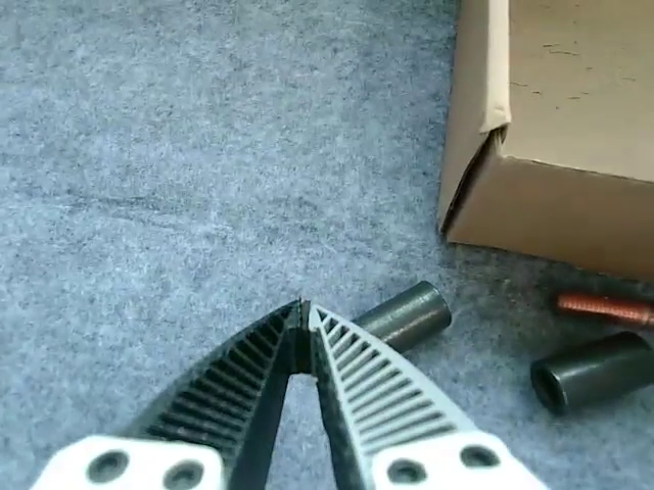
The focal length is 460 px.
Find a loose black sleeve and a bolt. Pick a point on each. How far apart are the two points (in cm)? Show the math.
Loose black sleeve: at (409, 313), depth ≈ 14.9 cm
Bolt: at (605, 305), depth ≈ 15.6 cm
Gap across the image ≈ 6.8 cm
Depth gap = 15.6 − 14.9 = 0.7 cm
Straight-line distance = √(gap across the image² + depth gap²) = √(6.8² + 0.7²) = 6.8 cm
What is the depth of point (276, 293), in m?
0.166
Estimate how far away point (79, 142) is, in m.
0.198
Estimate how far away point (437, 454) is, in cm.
7.3
